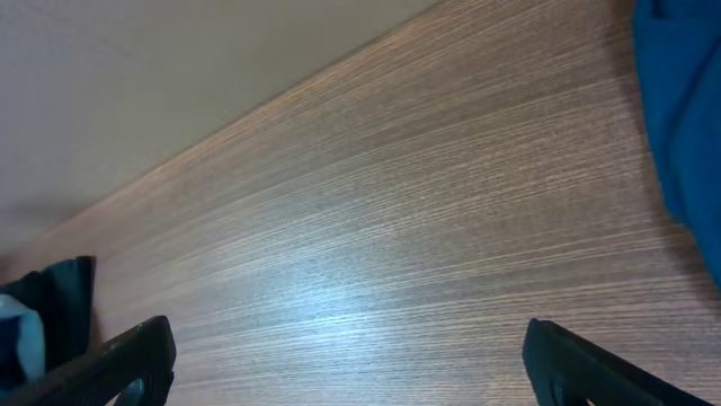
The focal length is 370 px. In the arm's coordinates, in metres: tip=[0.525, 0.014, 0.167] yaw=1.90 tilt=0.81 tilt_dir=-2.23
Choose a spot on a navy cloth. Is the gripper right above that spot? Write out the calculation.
Navy cloth: pixel (677, 24)
Spot straight below the gripper: (488, 306)
Gap right in the image ≈ 0.114 m
Gap up in the image ≈ 0.151 m
Image right, in the arm's axes = (cos(yaw), sin(yaw)) = (cos(1.90), sin(1.90)) = (-0.323, 0.946)
Image up, in the arm's axes = (-sin(yaw), cos(yaw)) = (-0.946, -0.323)
Move = gap right × image right + gap up × image up = 0.114 × (-0.323, 0.946) + 0.151 × (-0.946, -0.323) = (-0.180, 0.059) m
Goal = tip + move = (0.525, 0.014) + (-0.180, 0.059) = (0.345, 0.073) m
Length of the move = √((-0.180)² + 0.059²) = 0.189 m
Lined up (within 0.02 m)? 0.189 ≥ 0.02, so no
